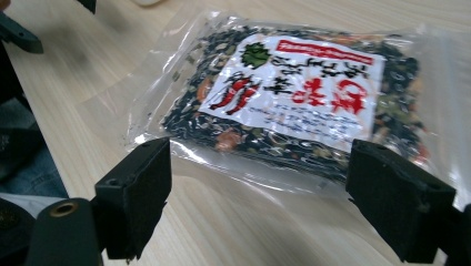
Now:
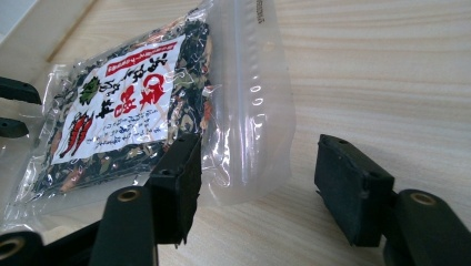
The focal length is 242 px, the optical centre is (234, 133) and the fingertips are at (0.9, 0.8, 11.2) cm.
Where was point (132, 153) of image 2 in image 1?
[318, 152]
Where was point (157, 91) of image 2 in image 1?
[356, 102]
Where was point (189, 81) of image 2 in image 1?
[395, 110]
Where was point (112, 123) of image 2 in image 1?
[290, 107]
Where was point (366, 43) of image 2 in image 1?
out of view
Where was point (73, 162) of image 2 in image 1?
[231, 123]
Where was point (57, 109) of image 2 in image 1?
[199, 51]
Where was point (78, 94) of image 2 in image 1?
[236, 51]
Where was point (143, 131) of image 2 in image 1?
[337, 136]
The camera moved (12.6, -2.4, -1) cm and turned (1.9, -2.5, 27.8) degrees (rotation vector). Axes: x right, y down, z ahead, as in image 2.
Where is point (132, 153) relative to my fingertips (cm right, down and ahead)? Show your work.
Same point in image 1: (318, 152)
Lens distortion: small
Corrected for the turn = (318, 152) rotated by (-1.9, 2.5, -27.8) degrees = (331, 115)
Parallax in x = 331 - 132 = 199 px
Pixels from centre = 331 - 234 = 97 px
Depth = (focal length * move right - pixels from centre * move ahead) / parallax = (242 * 12.6 - 97 * (-1)) / 199 = (3049.2 - (-97)) / 199 = 3146.2 / 199 = 15.8 cm
Right of the camera = (x - centre x) * depth / focal length = (132 - 234) * 15.8 / 242 = -6.7 cm
Down from the camera = (y - centre y) * depth / focal length = (153 - 133) * 15.8 / 242 = 1.3 cm
From the fingertips = (right, down, depth) - fingertips = (-6.7, 1.3, 15.8) - (0.9, 0.8, 11.2) = (-7.6, 0.5, 4.6) cm
Would the fingertips close on that exact spot? no
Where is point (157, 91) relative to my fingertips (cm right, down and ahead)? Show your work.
Same point in image 1: (356, 102)
Lens distortion: small
Corrected for the turn = (356, 102) rotated by (-1.9, 2.5, -27.8) degrees = (341, 53)
Parallax in x = 341 - 157 = 184 px
Pixels from centre = 341 - 234 = 107 px
Depth = (focal length * move right - pixels from centre * move ahead) / parallax = (242 * 12.6 - 107 * (-1)) / 184 = (3049.2 - (-107)) / 184 = 3156.2 / 184 = 17.2 cm
Right of the camera = (x - centre x) * depth / focal length = (157 - 234) * 17.2 / 242 = -5.5 cm
Down from the camera = (y - centre y) * depth / focal length = (91 - 133) * 17.2 / 242 = -3.0 cm
From the fingertips = (right, down, depth) - fingertips = (-5.5, -3.0, 17.2) - (0.9, 0.8, 11.2) = (-6.4, -3.8, 6.0) cm
Would the fingertips close on that exact spot? no
